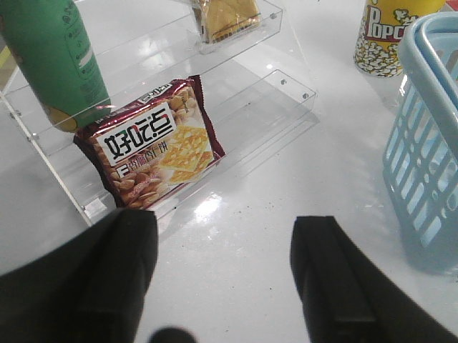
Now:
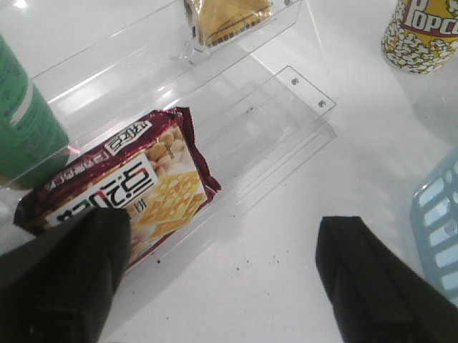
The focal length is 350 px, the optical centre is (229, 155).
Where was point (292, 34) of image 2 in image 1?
[281, 54]
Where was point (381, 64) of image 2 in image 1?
[354, 72]
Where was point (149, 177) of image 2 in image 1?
[170, 123]
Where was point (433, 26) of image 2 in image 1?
[388, 33]
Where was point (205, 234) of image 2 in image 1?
[212, 190]
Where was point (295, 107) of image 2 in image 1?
[285, 102]
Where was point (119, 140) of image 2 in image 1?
[148, 95]
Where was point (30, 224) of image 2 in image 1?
[84, 143]
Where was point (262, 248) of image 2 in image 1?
[260, 199]
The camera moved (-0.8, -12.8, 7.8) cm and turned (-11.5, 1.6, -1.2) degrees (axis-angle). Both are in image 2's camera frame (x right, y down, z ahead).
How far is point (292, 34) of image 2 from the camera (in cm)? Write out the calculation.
Same point in image 1: (281, 54)
Lens distortion: small
Without the rotation = (281, 54) rotated by (11.5, -1.6, 1.2) degrees = (278, -26)
Disparity in y = -26 - 34 = -60 px
Pixels from centre = -26 - 155 = -181 px
Depth = (focal length * move down - pixels from centre * move ahead) / disparity = (350 * (-12.8) - (-181) * 7.8) / (-60) = (-4480 - (-1411.8)) / (-60) = -3068.2 / (-60) = 51.1 cm
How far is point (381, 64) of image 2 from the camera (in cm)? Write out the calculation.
Same point in image 1: (354, 72)
Lens distortion: small
Without the rotation = (354, 72) rotated by (11.5, -1.6, 1.2) degrees = (354, -3)
Disparity in y = -3 - 64 = -67 px
Pixels from centre = -3 - 155 = -158 px
Depth = (focal length * move down - pixels from centre * move ahead) / disparity = (350 * (-12.8) - (-158) * 7.8) / (-67) = (-4480 - (-1232.4)) / (-67) = -3247.6 / (-67) = 48.5 cm
